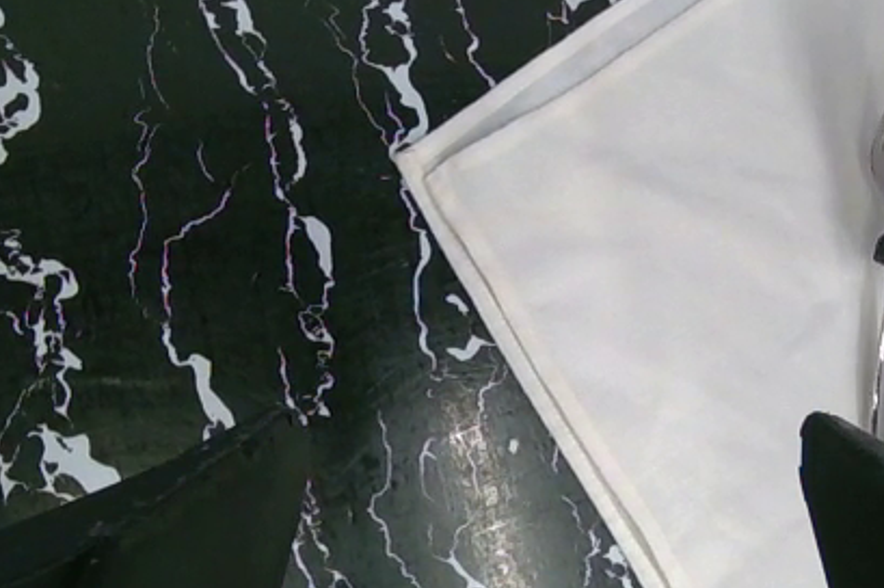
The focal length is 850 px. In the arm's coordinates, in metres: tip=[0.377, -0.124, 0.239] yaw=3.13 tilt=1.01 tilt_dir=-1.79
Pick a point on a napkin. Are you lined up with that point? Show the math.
Napkin: pixel (655, 215)
Spot straight below the gripper: (393, 415)
Error right in the picture ~ 0.120 m
Error up in the picture ~ 0.097 m
Picture right, in the arm's axes = (cos(yaw), sin(yaw)) = (cos(3.13), sin(3.13)) = (-1.000, 0.012)
Picture up, in the arm's axes = (-sin(yaw), cos(yaw)) = (-0.012, -1.000)
Move = error right * picture right + error up * picture up = 0.120 * (-1.000, 0.012) + 0.097 * (-0.012, -1.000) = (-0.121, -0.096) m
Target = tip + move = (0.377, -0.124) + (-0.121, -0.096) = (0.256, -0.220) m
Length of the move = sqrt((-0.121)**2 + (-0.096)**2) = 0.154 m
Lined up (within 0.02 m)? 0.154 >= 0.02, so no
